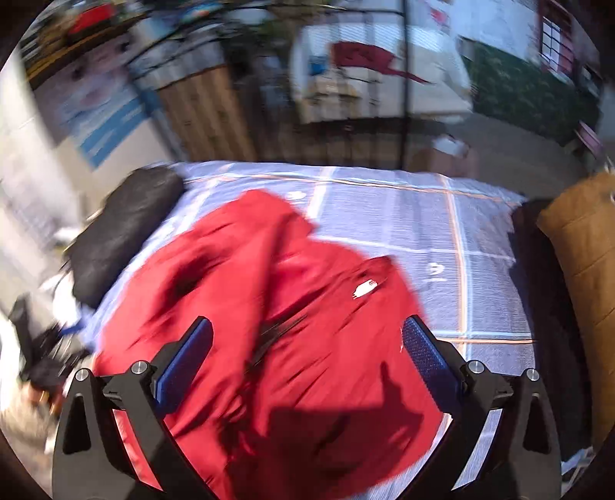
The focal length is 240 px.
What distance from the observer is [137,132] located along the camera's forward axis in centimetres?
89.3

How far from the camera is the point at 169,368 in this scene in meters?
0.068

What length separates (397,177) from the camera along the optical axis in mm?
492

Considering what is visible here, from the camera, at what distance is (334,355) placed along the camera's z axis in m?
0.273

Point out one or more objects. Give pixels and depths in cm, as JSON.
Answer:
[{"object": "sheet", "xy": [442, 231], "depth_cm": 38.7}, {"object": "jacket", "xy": [292, 327], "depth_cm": 30.1}]

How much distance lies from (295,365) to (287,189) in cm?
37.7

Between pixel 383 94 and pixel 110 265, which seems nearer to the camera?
pixel 110 265

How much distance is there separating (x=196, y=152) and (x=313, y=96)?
723 mm

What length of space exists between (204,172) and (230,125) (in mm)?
469

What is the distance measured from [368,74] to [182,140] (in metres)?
1.158

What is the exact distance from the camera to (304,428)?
8.75 inches

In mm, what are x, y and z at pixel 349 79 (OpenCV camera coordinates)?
(256, -1005, 1126)

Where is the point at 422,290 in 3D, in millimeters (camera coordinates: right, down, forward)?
(184, 65, 339)

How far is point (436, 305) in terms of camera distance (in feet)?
1.050

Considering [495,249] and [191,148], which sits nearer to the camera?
[495,249]

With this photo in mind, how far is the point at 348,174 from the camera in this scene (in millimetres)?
522

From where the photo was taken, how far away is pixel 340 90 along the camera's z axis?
108.7cm

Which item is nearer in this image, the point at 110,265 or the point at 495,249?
the point at 495,249
